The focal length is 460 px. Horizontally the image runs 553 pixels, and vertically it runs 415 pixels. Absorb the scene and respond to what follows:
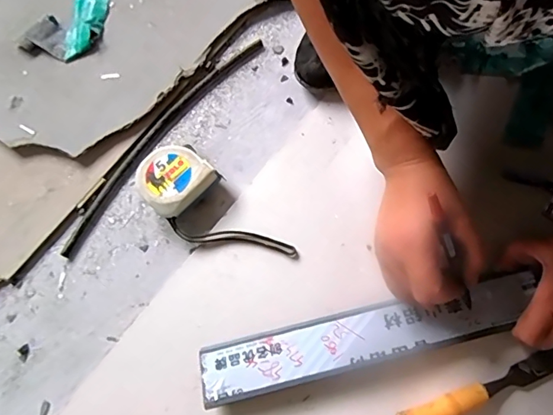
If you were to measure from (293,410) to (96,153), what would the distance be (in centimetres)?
33.7

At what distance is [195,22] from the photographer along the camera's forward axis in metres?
0.57

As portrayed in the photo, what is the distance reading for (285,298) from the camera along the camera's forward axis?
0.44 metres

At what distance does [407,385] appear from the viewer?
0.40m

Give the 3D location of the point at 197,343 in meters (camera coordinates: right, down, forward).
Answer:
(-0.069, 0.126, 0.440)

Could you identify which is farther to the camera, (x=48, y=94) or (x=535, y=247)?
(x=48, y=94)

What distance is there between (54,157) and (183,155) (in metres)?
0.15

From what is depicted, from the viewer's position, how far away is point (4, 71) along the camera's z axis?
58.7cm

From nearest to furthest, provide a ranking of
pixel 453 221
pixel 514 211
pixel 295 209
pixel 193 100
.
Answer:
pixel 453 221 < pixel 514 211 < pixel 295 209 < pixel 193 100

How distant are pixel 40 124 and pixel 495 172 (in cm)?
48.8

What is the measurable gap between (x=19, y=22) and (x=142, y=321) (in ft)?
1.30

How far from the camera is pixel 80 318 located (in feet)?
1.58

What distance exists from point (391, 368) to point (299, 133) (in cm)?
26.2

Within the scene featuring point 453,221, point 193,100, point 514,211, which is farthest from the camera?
point 193,100

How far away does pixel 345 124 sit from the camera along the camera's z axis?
500mm

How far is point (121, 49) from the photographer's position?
0.57 m

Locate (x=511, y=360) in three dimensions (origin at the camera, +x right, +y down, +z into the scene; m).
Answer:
(0.213, 0.139, 0.385)

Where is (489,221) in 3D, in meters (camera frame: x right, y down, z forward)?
(0.207, 0.013, 0.418)

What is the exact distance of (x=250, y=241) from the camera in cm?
47.0

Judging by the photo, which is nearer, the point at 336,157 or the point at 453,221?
the point at 453,221

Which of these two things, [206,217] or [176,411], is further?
[206,217]

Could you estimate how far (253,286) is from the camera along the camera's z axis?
1.480 ft

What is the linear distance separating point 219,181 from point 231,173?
19 millimetres
